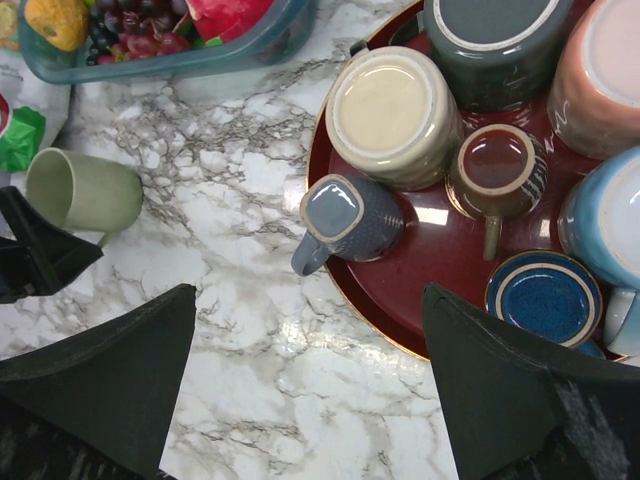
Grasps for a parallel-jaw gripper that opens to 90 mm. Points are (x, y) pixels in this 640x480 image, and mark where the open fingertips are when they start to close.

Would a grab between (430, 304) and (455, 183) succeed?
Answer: No

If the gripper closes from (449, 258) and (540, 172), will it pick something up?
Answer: No

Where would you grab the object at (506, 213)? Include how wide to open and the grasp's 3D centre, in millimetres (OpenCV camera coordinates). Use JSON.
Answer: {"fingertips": [[466, 221], [539, 132]], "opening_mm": 70, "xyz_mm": [116, -41, 252]}

